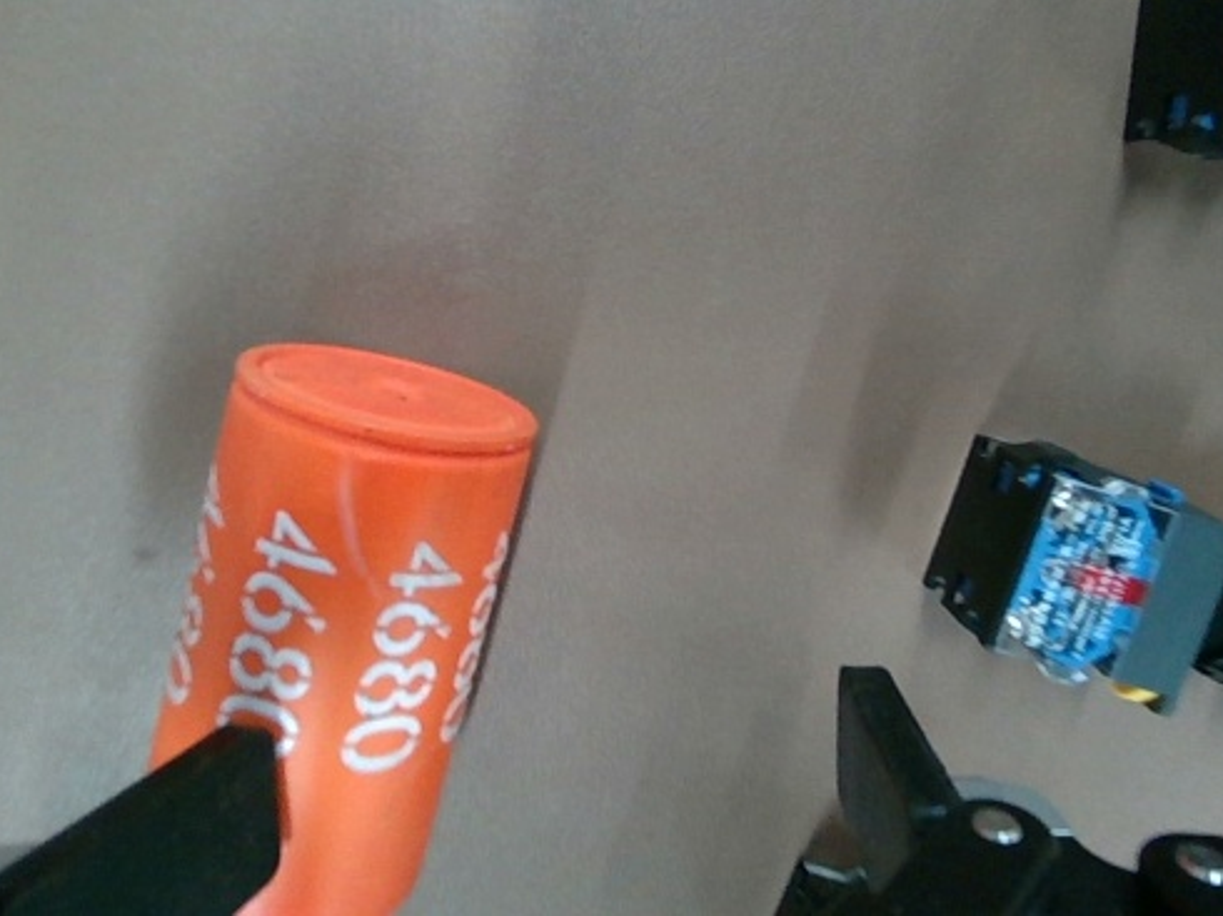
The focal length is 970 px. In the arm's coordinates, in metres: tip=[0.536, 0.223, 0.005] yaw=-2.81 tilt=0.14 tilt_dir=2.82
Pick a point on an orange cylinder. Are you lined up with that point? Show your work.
Orange cylinder: at (365, 490)
Going straight down, the gripper lands at: (554, 644)
Error right in the picture: about -0.025 m
Error up in the picture: about 0.049 m
Picture right, in the arm's axes = (cos(yaw), sin(yaw)) = (cos(-2.81), sin(-2.81)) = (-0.946, -0.326)
Picture up, in the arm's axes = (-sin(yaw), cos(yaw)) = (0.326, -0.946)
Move = error right * picture right + error up * picture up = -0.025 * (-0.946, -0.326) + 0.049 * (0.326, -0.946) = (0.040, -0.038) m
New position = tip + move = (0.536, 0.223) + (0.040, -0.038) = (0.576, 0.185) m
Distance to move = sqrt(0.040^2 + (-0.038)^2) = 0.055 m
Lined up (within 0.02 m)? 0.055 >= 0.02, so no
